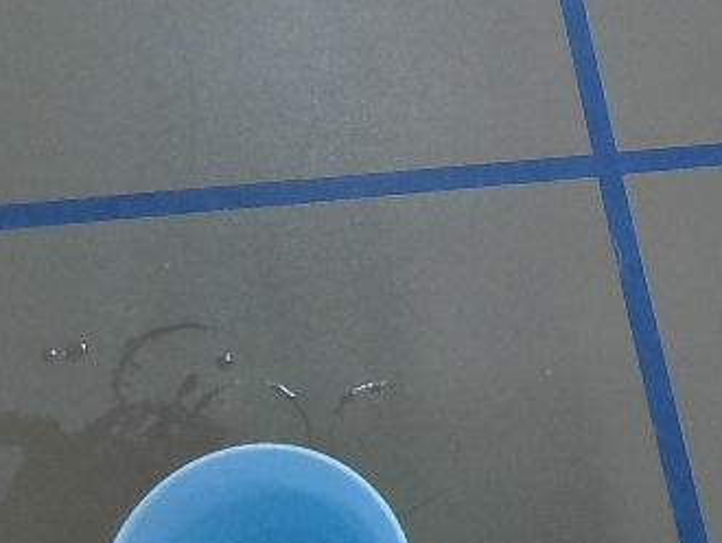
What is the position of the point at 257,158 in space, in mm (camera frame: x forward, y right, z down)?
(394, -39, -43)

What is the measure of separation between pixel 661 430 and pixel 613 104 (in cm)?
13.6

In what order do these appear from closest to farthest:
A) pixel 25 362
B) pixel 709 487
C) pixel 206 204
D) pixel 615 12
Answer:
pixel 709 487, pixel 25 362, pixel 206 204, pixel 615 12

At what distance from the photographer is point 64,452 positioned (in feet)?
1.15

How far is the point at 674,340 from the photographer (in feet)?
1.19

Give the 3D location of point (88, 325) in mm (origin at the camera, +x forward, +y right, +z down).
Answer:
(367, -94, 19)

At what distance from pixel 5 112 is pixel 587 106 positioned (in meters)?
0.23

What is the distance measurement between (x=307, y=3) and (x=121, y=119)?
8.9 cm

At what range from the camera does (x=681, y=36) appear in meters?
0.42

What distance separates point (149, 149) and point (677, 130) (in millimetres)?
207

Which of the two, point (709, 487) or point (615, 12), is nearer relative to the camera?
point (709, 487)

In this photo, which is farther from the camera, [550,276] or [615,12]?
[615,12]

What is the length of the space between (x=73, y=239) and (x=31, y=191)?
0.03 m

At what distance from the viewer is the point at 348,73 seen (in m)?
0.41

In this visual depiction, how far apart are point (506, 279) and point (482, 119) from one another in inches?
2.73

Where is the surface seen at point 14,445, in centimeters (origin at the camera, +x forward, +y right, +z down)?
(35.0, -11.4, 5.8)

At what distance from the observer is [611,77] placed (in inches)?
16.06

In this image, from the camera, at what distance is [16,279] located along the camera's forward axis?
1.230 ft

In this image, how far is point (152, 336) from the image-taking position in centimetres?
36.5

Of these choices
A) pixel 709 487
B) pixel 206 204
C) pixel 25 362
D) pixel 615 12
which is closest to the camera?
pixel 709 487

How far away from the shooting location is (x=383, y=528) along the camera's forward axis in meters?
0.26

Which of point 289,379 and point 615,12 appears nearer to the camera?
point 289,379

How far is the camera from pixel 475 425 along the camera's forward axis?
0.35 m
